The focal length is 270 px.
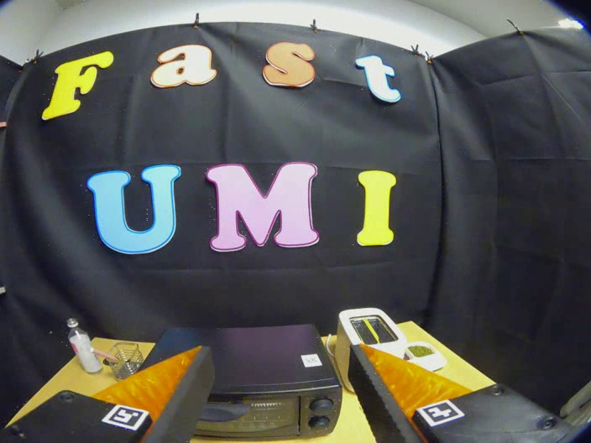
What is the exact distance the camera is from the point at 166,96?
81.5 cm

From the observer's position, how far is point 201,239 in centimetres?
86.4

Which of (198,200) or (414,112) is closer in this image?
(198,200)

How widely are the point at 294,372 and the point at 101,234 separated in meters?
0.817

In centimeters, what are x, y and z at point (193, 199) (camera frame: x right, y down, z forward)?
(-33.2, -8.7, 85.7)

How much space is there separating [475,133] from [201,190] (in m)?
1.109

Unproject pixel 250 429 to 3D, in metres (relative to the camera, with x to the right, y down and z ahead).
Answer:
(-0.067, 0.387, 0.319)

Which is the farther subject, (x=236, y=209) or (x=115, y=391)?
(x=236, y=209)

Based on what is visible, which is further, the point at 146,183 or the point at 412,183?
the point at 412,183

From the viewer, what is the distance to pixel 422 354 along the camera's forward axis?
1.864 feet

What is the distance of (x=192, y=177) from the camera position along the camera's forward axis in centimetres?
85.2

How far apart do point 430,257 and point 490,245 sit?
0.921ft

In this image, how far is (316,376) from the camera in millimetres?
345

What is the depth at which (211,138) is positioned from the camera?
86.3cm

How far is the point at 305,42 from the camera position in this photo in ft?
3.057

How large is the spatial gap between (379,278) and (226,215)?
2.063 feet

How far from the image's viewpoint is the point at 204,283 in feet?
2.837
